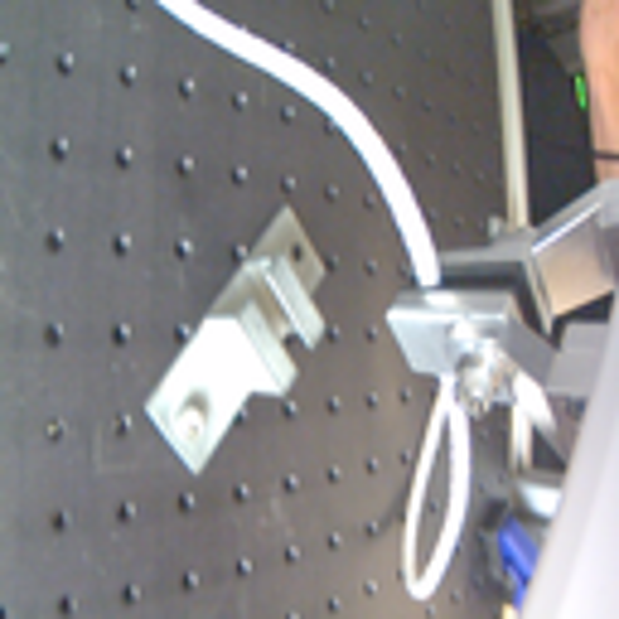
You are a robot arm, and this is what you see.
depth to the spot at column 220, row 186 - 8.1 inches.
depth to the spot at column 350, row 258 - 9.8 inches.
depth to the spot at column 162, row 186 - 7.5 inches.
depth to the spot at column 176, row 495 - 7.6 inches.
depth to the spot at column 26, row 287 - 6.3 inches.
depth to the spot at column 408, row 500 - 10.7 inches.
